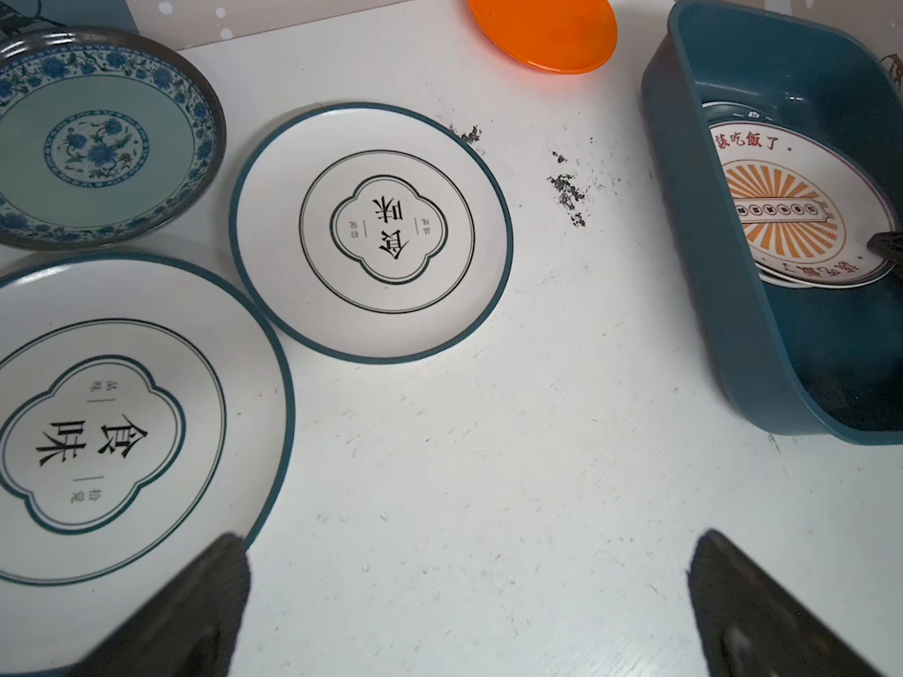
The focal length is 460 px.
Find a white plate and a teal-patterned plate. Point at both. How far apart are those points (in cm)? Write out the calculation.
White plate: at (371, 222), depth ~ 32.1 cm
Teal-patterned plate: at (69, 136), depth ~ 28.4 cm
Gap in the image plane ~ 18.4 cm
Depth gap = 32.1 - 28.4 = 3.7 cm
Straight-line distance = sqrt(gap in the image plane**2 + depth gap**2) = sqrt(18.4**2 + 3.7**2) = 18.8 cm
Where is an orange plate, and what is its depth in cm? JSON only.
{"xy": [541, 11], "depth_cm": 44.2}
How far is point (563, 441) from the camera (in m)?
0.298
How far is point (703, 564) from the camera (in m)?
0.090
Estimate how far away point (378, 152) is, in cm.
34.1
